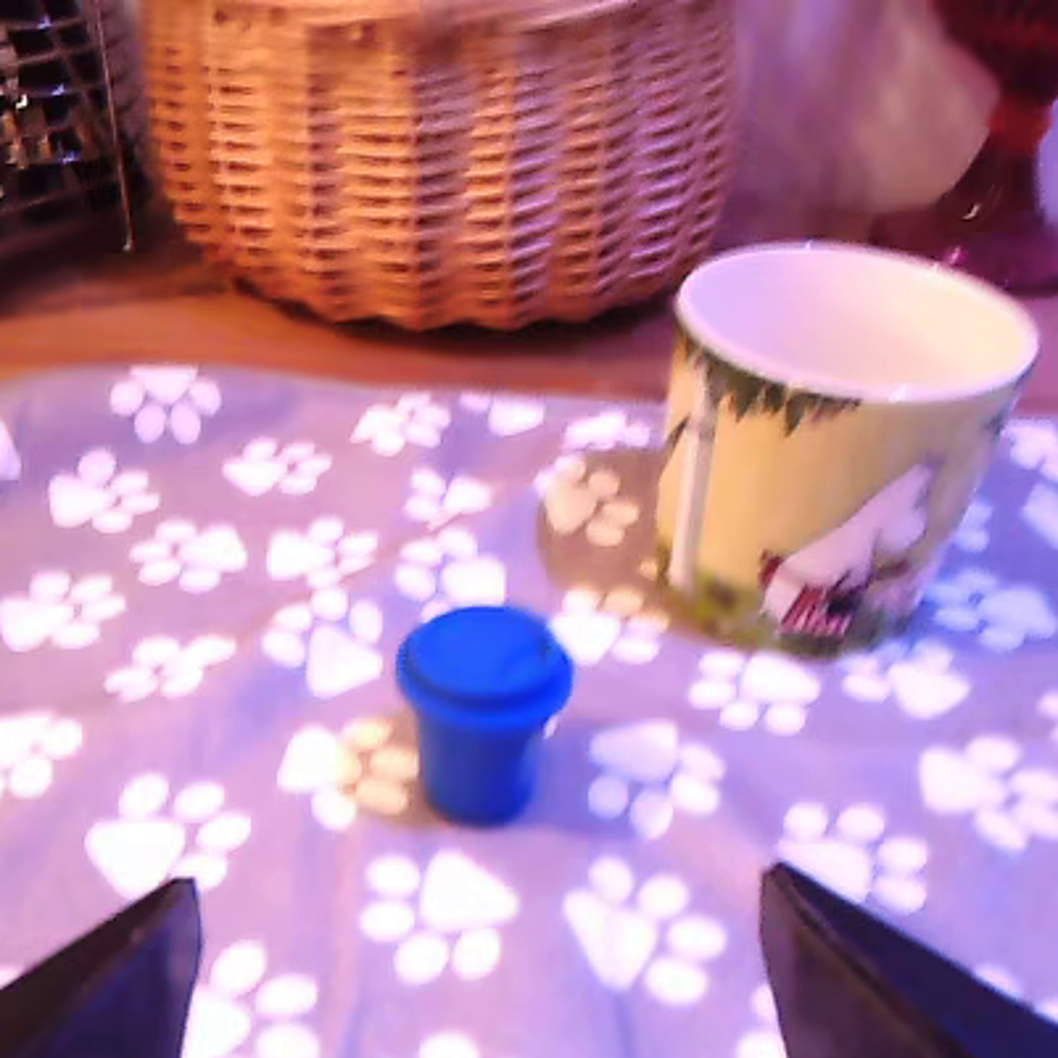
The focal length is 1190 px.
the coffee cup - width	3.0 inches
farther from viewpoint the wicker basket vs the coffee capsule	the wicker basket
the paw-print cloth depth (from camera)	9.6 inches
